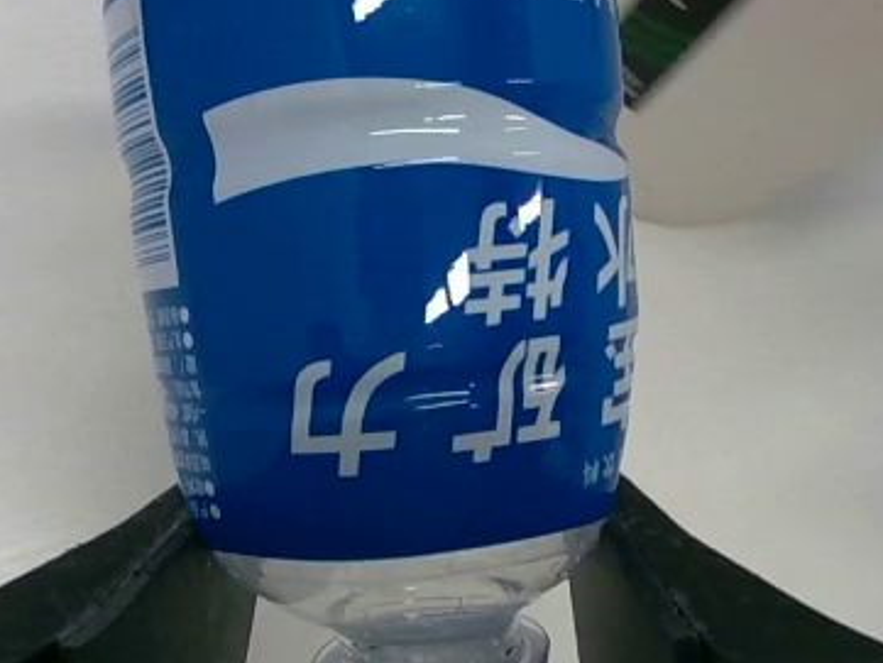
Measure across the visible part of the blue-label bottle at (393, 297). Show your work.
True span ≈ 5.4 cm
Edges: (151, 328), (634, 267)
Span in pixels = √((634 - 151)² + (328 - 267)²) = 487 px
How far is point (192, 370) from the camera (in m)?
0.101
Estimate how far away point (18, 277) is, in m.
0.300
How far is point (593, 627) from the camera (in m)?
0.123
